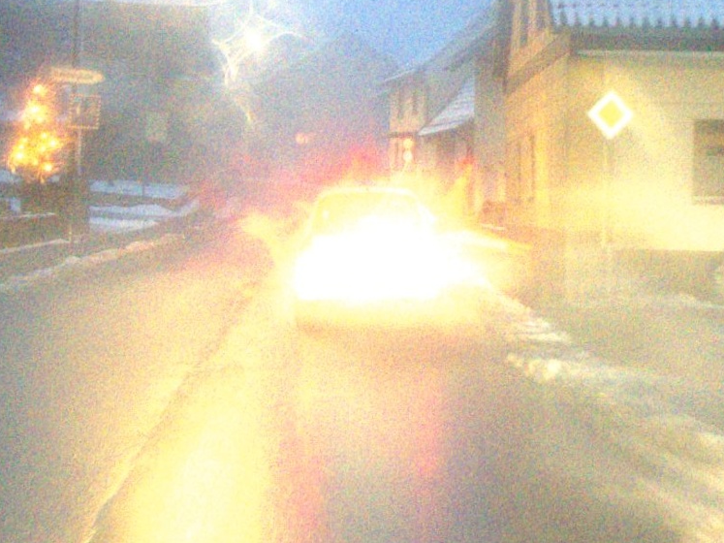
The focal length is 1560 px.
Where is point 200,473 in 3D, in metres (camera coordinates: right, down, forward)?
(-0.85, 1.01, 8.32)

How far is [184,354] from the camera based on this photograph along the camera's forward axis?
1388 cm

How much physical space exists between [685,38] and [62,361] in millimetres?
8954

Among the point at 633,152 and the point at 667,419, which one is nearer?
the point at 667,419

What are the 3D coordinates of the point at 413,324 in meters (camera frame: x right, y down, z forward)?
(0.53, 0.51, 16.01)

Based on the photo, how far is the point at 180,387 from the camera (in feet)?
38.2

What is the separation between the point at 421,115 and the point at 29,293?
53.8 metres

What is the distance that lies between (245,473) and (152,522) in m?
1.18

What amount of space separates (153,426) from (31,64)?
84.3 ft

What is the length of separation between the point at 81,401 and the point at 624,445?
389cm

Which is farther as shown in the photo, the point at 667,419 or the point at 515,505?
the point at 667,419

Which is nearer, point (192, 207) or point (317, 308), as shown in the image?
point (317, 308)

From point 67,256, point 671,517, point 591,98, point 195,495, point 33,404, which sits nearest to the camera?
point 671,517

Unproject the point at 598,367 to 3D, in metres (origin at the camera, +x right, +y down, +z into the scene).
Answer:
(1.74, 0.67, 11.54)

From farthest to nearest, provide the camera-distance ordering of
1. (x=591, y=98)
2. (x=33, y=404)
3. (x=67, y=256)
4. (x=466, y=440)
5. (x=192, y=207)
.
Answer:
(x=192, y=207), (x=67, y=256), (x=591, y=98), (x=33, y=404), (x=466, y=440)

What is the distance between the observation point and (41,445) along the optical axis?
9118 millimetres

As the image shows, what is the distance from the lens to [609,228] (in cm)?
1877

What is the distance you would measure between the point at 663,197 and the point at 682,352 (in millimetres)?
6019

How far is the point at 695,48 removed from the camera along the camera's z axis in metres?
18.4

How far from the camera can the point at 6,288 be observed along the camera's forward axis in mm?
21652

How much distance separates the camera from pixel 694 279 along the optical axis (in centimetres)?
1874

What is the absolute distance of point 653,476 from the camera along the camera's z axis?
798 cm

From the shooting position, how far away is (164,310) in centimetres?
1792
